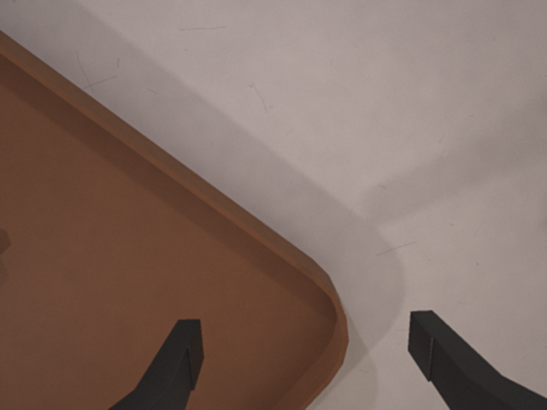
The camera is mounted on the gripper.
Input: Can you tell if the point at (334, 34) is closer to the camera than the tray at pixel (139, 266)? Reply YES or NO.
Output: YES.
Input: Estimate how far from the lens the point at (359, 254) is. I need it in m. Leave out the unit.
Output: 0.148
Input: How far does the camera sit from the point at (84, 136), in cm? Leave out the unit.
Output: 13.9
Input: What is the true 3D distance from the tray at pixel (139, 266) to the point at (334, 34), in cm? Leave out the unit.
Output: 14.5
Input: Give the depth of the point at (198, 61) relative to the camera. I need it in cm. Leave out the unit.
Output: 13.3
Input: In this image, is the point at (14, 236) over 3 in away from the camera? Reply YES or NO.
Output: YES.
